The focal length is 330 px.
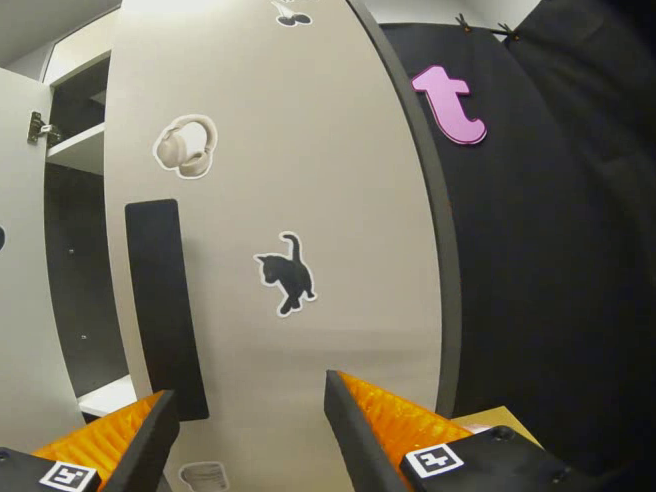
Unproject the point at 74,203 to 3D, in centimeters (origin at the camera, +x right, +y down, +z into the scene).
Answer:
(-40.0, -8.3, 39.3)

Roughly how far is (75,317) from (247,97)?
450mm

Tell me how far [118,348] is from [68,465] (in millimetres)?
532

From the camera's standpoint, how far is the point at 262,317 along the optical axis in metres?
0.193

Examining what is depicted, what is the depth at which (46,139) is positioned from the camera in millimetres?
320

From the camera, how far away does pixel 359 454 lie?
92 millimetres

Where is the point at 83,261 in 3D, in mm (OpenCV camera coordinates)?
(-389, 28, 406)

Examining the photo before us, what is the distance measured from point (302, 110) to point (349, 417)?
0.214 metres

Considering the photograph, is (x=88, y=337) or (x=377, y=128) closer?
(x=377, y=128)

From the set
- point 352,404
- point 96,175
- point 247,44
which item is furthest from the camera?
point 96,175

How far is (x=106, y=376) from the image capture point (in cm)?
41.9

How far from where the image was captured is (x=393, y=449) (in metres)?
0.086

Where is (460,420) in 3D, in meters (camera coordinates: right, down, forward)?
(0.431, 0.550, 0.753)

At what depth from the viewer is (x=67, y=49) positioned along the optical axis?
0.310 meters

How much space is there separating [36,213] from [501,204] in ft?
3.216

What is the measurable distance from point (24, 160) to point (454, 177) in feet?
2.938

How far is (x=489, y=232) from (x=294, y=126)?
0.709 m

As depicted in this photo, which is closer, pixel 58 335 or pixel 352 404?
pixel 352 404

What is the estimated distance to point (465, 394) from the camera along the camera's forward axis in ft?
2.456

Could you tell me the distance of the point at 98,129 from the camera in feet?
1.041

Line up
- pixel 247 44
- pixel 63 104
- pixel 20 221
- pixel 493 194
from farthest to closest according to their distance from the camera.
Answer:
pixel 493 194, pixel 63 104, pixel 20 221, pixel 247 44

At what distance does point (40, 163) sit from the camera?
1.022 ft

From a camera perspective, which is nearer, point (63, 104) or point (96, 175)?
point (63, 104)
